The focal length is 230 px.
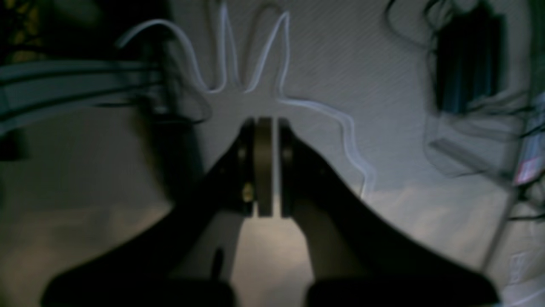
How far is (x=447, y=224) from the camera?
0.784 meters

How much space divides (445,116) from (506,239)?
0.572 metres

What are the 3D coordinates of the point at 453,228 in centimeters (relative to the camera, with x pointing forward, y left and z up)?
(79.1, -61.6, -25.4)

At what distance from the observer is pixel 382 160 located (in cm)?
68.1

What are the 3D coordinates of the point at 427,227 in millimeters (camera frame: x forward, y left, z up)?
(780, -519, -247)

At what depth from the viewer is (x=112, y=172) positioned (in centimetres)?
61.4

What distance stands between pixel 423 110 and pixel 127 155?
2.629 feet

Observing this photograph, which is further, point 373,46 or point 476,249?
point 476,249

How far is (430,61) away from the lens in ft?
1.951

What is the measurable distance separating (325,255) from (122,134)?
0.651 metres

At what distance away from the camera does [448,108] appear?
2.035 feet

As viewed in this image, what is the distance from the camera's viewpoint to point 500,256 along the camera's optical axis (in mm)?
852

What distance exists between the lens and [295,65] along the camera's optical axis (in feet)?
1.871

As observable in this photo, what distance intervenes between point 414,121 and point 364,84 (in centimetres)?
18.9

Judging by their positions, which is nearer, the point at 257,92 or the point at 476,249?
the point at 257,92

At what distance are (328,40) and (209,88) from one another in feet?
1.015

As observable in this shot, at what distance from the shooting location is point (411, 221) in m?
0.765

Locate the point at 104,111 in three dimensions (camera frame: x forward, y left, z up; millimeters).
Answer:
(555, 402, 102)

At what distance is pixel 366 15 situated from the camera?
548mm

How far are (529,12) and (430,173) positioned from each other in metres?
0.467

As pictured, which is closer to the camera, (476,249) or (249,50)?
(249,50)
